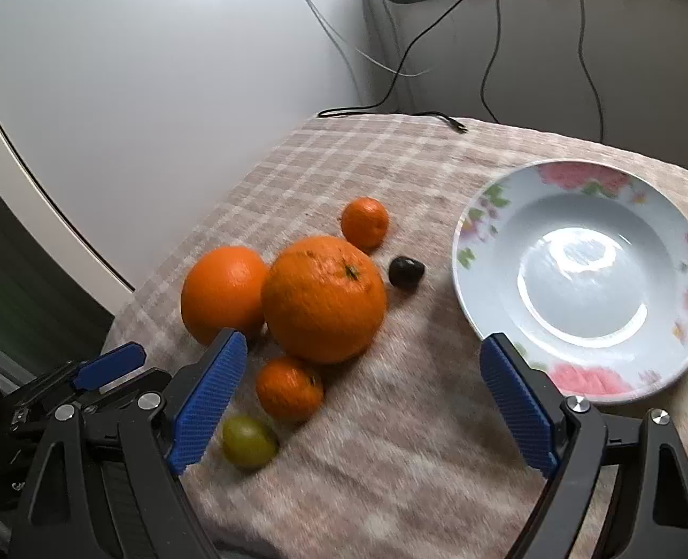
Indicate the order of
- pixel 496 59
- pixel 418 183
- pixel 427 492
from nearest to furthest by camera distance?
pixel 427 492 → pixel 418 183 → pixel 496 59

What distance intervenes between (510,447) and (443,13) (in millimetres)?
595

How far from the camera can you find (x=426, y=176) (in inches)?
11.64

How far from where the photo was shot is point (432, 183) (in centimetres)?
28.9

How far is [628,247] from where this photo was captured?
6.70 inches

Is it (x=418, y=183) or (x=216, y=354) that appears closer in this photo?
(x=216, y=354)

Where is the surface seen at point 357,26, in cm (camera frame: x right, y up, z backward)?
(1.9, 46.0, -47.4)

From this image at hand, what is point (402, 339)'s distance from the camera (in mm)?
213

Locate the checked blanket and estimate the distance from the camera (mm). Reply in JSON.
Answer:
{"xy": [411, 468], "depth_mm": 162}

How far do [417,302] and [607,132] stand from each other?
0.510 metres

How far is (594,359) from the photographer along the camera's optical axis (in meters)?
0.152

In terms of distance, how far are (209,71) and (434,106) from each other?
442mm

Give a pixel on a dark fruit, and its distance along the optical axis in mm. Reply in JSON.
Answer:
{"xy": [406, 272], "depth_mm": 219}

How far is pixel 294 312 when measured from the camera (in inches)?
6.94

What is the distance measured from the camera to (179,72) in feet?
0.959

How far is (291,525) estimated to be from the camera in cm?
15.7

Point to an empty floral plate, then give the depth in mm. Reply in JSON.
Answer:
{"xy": [582, 276], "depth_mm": 184}

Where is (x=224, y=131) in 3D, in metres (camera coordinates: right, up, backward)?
(-0.157, 0.188, -0.376)

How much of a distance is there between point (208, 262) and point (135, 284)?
20.4cm

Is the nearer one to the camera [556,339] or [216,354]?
[216,354]

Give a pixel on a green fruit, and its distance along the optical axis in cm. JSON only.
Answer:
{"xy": [249, 441], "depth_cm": 17.4}
